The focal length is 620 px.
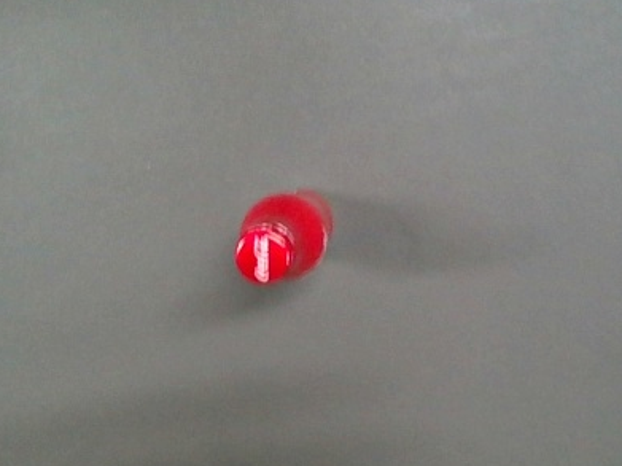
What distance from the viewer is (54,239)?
0.48 meters

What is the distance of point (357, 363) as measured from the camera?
0.47 meters

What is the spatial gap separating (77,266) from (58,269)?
0.60 inches

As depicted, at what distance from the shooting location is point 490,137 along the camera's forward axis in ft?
1.47

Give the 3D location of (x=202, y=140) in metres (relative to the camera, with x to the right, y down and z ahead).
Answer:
(-0.078, -0.067, 0.463)

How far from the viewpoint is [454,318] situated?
46.4 centimetres

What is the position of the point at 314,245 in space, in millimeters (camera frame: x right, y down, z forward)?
(2, 8, 357)

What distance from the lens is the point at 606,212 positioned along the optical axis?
0.45 metres

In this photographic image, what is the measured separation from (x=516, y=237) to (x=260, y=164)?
199 millimetres

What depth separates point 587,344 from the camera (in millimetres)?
458

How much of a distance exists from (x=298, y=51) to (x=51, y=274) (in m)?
0.25

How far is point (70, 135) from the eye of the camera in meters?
0.47

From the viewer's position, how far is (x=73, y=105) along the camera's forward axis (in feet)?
1.53

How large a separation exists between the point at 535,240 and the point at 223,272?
0.779 feet

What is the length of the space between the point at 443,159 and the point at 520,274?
0.11m

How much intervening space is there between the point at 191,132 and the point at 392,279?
18.4 centimetres

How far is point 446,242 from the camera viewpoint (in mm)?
458

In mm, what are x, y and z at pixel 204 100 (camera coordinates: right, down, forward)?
(-76, -95, 460)
